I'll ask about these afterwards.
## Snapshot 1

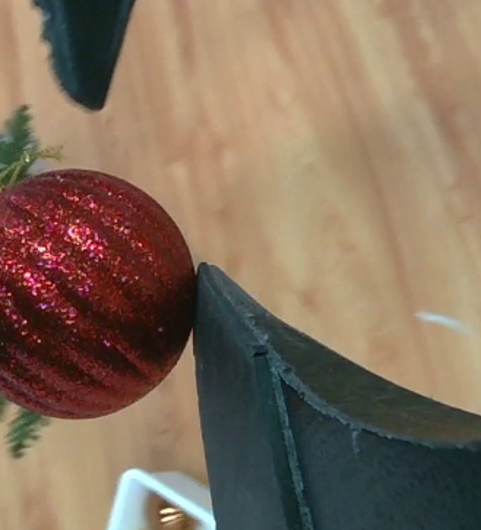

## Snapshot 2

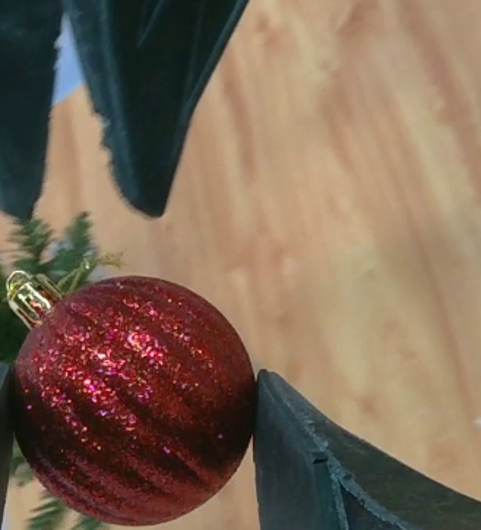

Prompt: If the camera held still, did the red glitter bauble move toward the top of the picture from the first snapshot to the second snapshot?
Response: no

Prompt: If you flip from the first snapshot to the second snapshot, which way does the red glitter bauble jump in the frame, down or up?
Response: down

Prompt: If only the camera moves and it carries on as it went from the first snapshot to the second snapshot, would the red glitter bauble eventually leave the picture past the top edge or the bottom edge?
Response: the bottom edge

